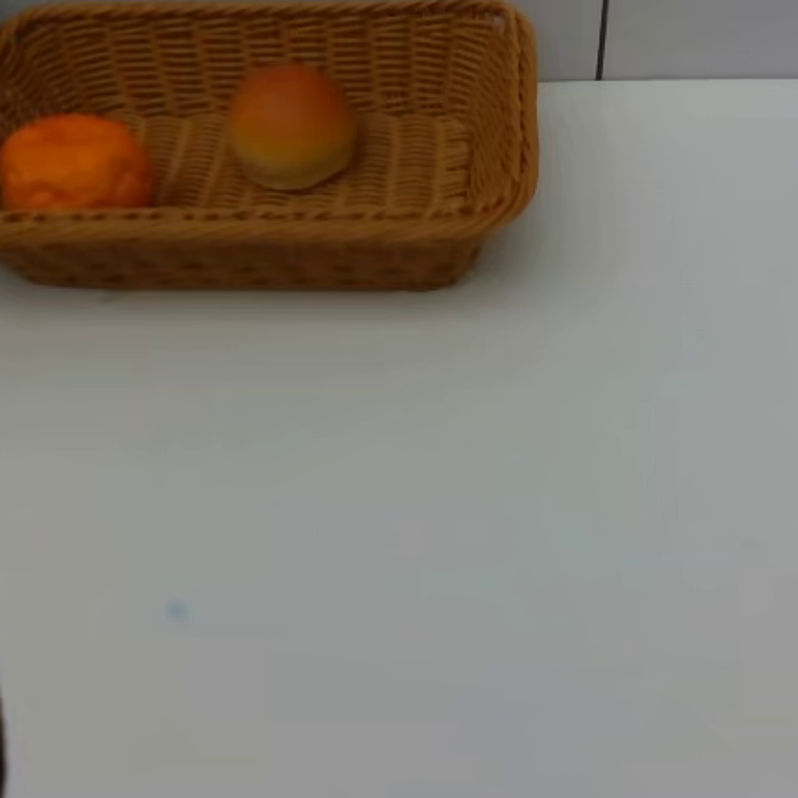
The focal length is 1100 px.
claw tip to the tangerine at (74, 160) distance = 444 mm
